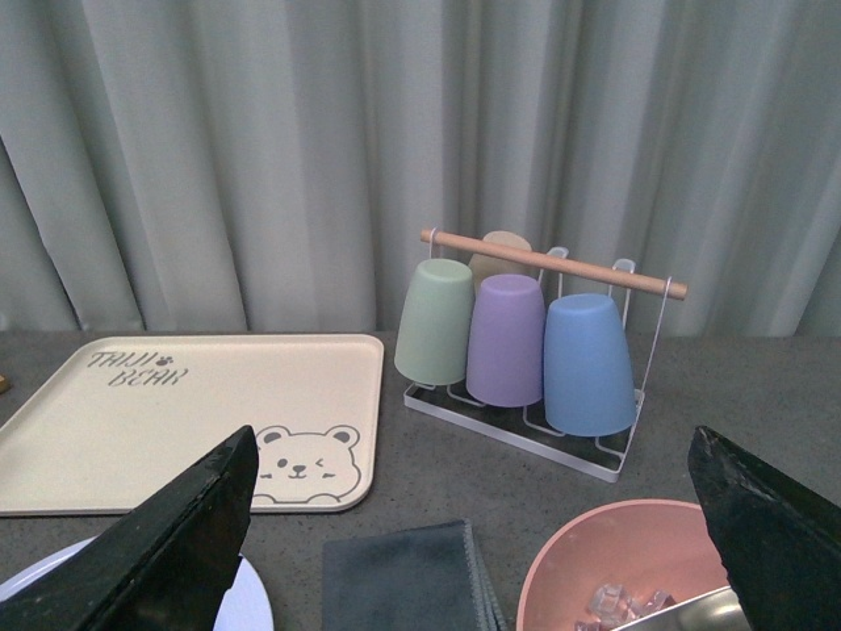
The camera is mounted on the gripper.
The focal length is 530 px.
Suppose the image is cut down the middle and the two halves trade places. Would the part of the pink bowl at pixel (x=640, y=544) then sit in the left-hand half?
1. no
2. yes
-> 2. yes
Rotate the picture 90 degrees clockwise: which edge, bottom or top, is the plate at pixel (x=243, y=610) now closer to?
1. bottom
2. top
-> 2. top
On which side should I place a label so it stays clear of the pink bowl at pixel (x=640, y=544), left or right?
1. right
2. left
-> 2. left
